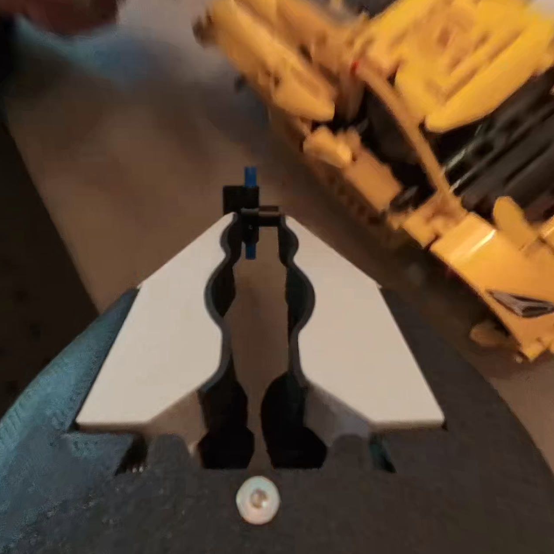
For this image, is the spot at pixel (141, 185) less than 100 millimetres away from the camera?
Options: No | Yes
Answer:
No
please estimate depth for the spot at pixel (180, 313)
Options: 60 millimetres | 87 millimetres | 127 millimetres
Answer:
87 millimetres
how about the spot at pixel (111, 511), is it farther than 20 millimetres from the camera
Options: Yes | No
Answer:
Yes
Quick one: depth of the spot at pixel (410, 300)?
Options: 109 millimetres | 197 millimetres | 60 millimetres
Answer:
197 millimetres
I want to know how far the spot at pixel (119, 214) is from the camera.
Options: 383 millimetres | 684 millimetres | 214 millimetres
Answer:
214 millimetres
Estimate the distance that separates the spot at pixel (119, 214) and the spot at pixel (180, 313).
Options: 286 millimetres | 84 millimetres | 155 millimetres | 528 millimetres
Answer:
155 millimetres
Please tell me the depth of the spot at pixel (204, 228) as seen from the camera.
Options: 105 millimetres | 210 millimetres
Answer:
210 millimetres
